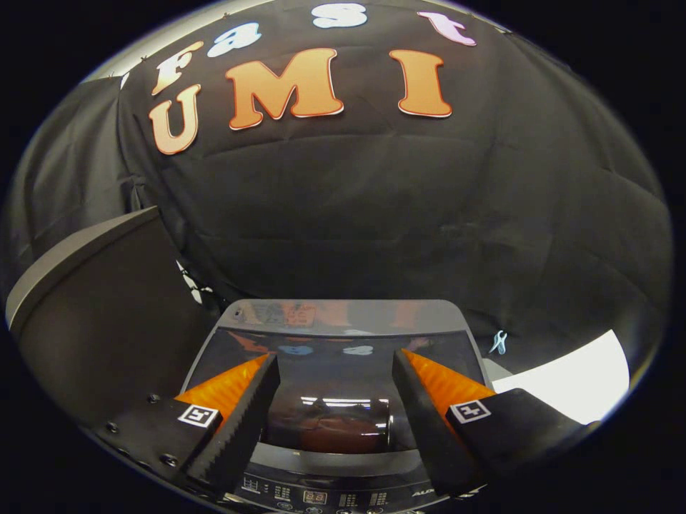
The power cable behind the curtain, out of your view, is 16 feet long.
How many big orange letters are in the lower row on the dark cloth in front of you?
Three letters

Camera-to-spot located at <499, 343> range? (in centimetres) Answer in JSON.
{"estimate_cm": 85.0}

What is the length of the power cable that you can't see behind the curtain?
The power cable is 16 feet long.

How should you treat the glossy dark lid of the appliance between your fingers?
Touch it gently and keep hard edges off it so the shiny surface doesn't get scratched.

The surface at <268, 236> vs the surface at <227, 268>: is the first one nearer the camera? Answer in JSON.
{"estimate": true}

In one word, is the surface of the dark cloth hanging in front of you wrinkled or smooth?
Wrinkled

